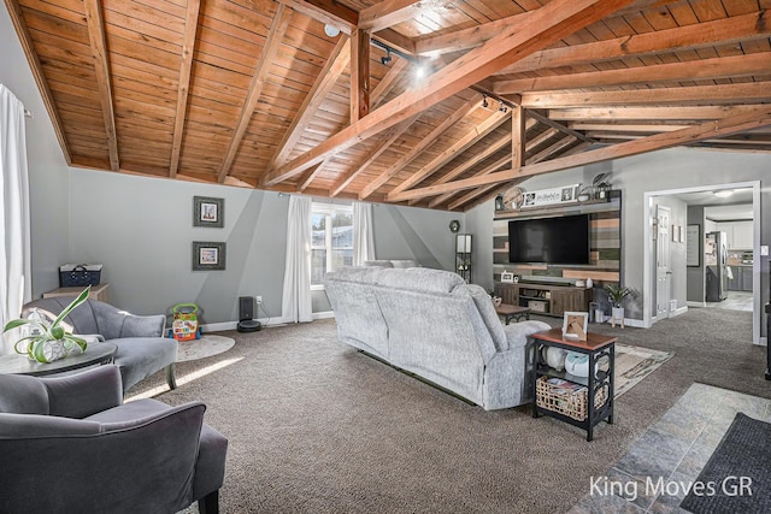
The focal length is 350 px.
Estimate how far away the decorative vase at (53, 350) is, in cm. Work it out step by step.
Endpoints: (30, 351), (74, 348)
True size ≈ 25.2 cm
Apparent size = sqrt((74 - 30)^2 + (351 - 348)^2) = 44 px
Distance = focal length * true size / apparent size = 350 * 25.2 / 44 = 200.5 cm
